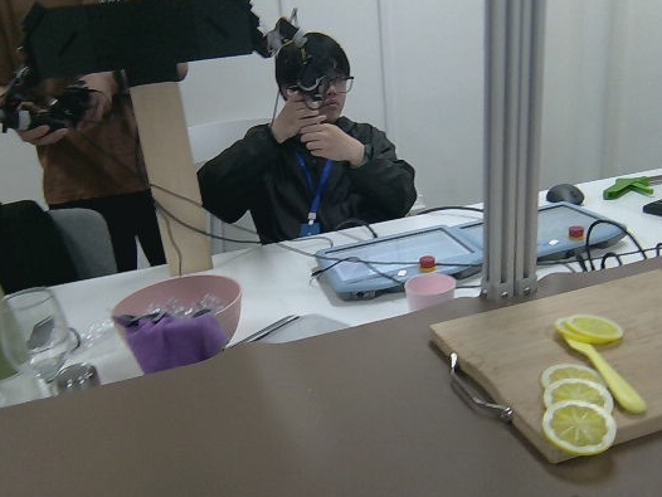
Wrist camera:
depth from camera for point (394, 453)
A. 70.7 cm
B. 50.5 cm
B

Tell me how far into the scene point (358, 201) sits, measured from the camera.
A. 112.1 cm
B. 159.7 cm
B

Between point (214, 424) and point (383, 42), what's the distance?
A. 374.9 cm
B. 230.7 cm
B

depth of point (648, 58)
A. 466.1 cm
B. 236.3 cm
B

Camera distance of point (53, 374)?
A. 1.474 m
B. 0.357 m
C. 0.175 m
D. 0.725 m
D

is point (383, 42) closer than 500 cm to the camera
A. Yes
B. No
A

